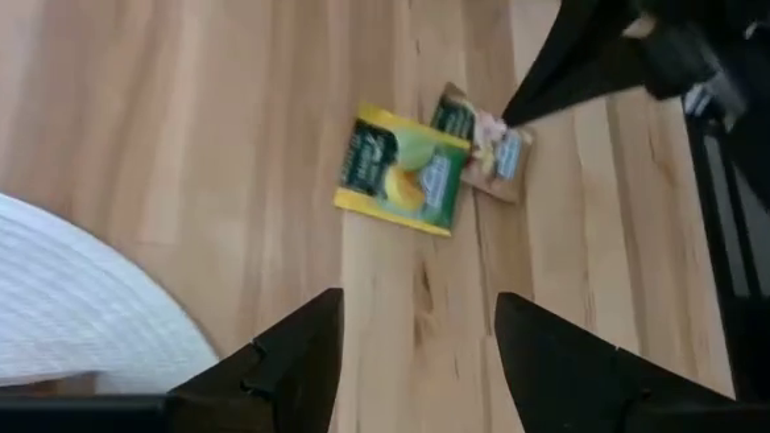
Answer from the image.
**Along the approach direction, how far must the gripper still advance to reach the green-and-yellow lemon-lime sachet @ (401, 169) in cm? Leave out the unit.**
16.9

**Along the approach direction, how far must the gripper still advance to reach the tan vanilla sachet @ (497, 145) in cm? Leave out the unit.**
21.0

**Along the approach direction, how far must the gripper still advance to reach the round white plate @ (46, 301) in cm? Leave out the unit.**
7.4

